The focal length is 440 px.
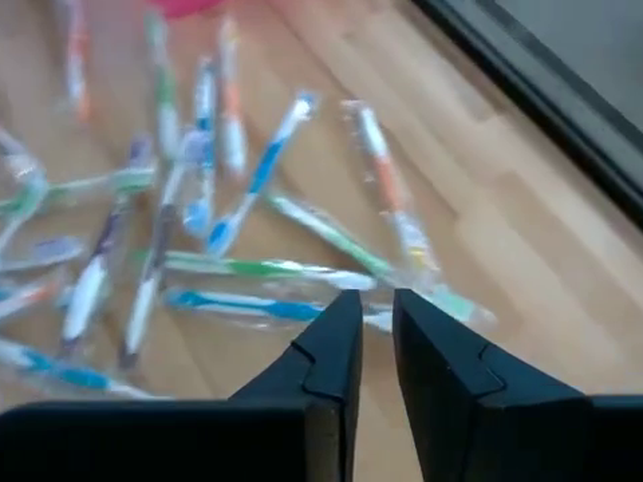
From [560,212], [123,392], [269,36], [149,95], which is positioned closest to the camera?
[123,392]

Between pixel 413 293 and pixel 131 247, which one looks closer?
pixel 413 293

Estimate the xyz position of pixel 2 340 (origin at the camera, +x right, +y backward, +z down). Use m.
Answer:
(-0.214, -0.301, 0.067)

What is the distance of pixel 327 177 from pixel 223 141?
0.097 metres

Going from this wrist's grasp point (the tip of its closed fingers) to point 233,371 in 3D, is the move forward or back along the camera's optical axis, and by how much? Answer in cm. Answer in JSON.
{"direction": "forward", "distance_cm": 19.3}

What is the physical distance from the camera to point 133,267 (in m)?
0.331

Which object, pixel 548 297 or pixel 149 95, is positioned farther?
pixel 149 95

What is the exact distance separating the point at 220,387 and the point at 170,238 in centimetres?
11.9

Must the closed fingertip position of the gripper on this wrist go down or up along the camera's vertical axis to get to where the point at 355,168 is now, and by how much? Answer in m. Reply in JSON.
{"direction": "up", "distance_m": 0.081}

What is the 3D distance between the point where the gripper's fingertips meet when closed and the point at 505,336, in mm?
244

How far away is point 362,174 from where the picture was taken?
0.373 meters

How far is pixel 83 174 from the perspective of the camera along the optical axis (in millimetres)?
366

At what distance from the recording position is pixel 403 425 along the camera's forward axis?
0.946 ft

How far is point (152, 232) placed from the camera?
34.5cm

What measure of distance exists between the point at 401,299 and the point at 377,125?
32.1 centimetres

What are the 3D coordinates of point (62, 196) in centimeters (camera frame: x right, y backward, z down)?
(-20.6, -35.6, -3.6)

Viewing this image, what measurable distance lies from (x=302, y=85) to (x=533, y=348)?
304mm

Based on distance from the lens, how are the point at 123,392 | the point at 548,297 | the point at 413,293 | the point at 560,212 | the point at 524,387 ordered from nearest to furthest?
the point at 524,387, the point at 413,293, the point at 123,392, the point at 548,297, the point at 560,212

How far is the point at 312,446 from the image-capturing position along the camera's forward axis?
3.7 cm

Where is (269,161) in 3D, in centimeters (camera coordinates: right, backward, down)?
(-4.3, -37.4, -6.8)

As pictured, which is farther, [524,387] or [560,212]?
[560,212]

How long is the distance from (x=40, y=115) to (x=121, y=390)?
257 millimetres

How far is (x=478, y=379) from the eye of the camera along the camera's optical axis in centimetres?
6.2

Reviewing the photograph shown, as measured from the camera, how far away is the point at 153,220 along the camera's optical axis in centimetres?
35.0

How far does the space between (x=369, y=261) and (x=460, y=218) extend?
8.9 cm

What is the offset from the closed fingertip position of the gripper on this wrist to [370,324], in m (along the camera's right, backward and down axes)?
(0.019, -0.198, 0.041)

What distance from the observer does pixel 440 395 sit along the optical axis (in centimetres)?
7.3
